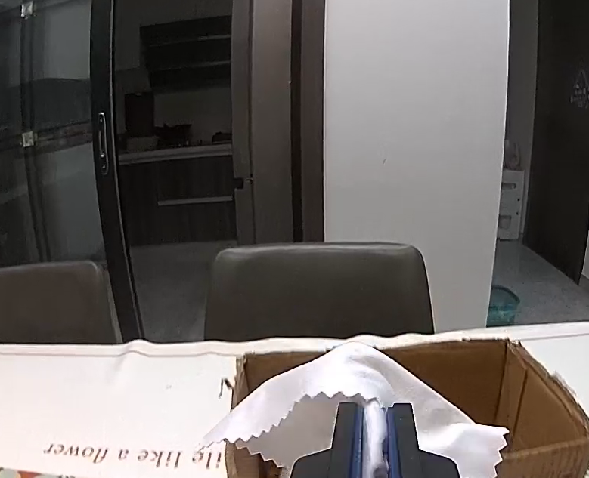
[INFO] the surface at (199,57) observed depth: 337.9 cm
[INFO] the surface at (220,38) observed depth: 331.4 cm
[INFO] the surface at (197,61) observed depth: 339.3 cm
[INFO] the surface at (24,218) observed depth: 163.6 cm
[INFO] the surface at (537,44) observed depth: 309.3 cm
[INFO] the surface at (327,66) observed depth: 136.4 cm
